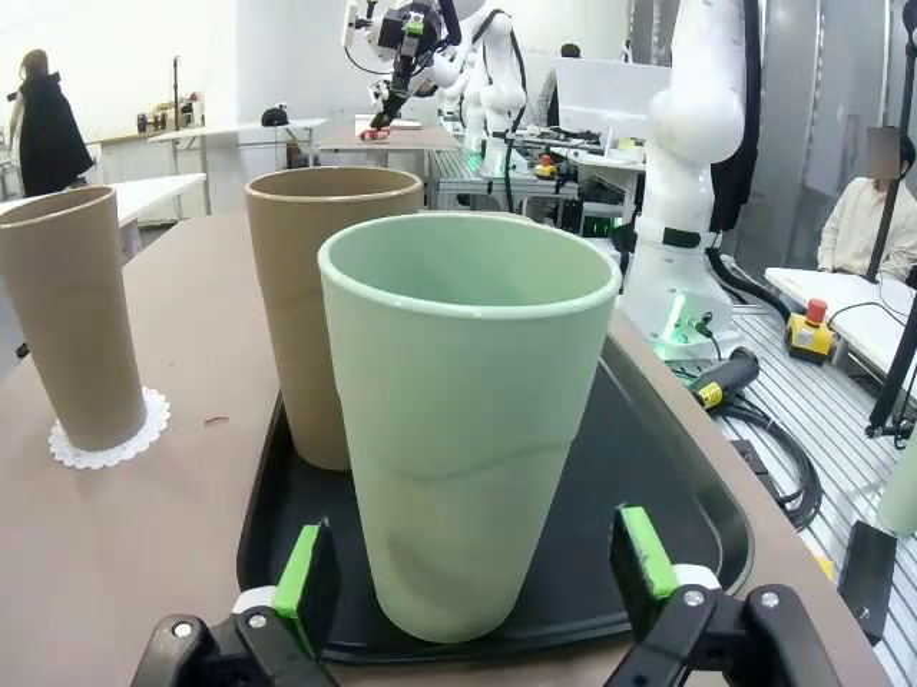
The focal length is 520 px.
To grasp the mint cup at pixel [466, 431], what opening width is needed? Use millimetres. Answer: Approximately 72 mm.
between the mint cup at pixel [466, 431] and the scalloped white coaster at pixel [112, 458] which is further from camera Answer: The scalloped white coaster is deeper.
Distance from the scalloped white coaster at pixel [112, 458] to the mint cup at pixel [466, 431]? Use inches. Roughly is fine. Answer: 11 in
